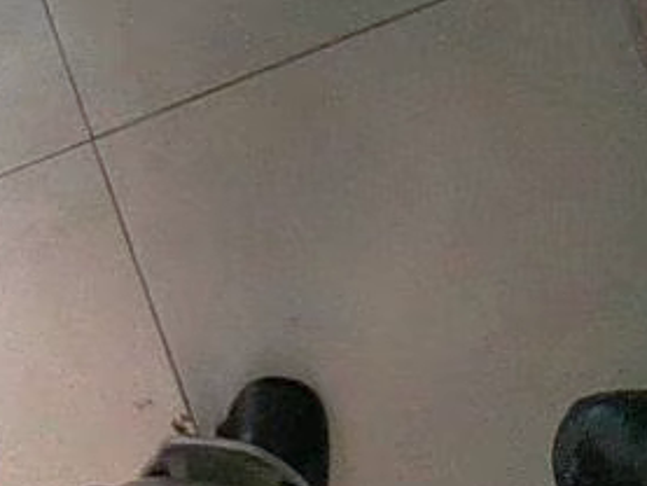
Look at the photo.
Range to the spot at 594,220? 0.631 m
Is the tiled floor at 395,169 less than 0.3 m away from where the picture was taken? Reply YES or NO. NO
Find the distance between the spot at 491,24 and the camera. 0.639 m
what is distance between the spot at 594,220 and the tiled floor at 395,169 0.130 m
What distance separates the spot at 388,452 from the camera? 0.615 m
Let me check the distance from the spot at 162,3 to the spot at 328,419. 0.298 m
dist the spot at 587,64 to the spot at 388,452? 0.280 m
